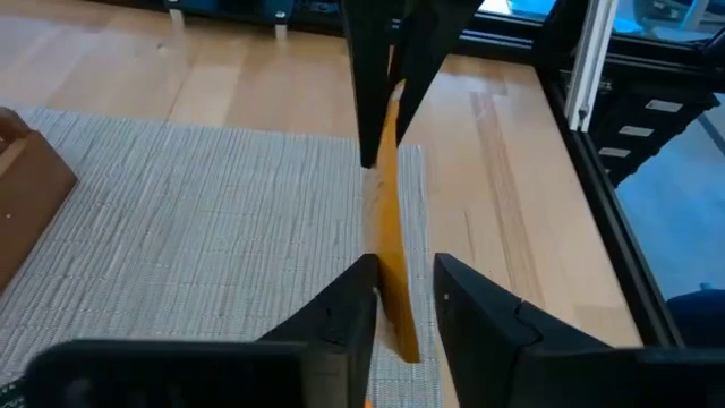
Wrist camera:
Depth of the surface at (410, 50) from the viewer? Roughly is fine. 0.12 m
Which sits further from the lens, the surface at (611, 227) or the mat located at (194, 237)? the surface at (611, 227)
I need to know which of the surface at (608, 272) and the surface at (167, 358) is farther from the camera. the surface at (608, 272)
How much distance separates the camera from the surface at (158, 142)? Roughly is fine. 0.29 m
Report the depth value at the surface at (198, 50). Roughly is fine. 0.36 m
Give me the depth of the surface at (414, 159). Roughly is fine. 0.32 m
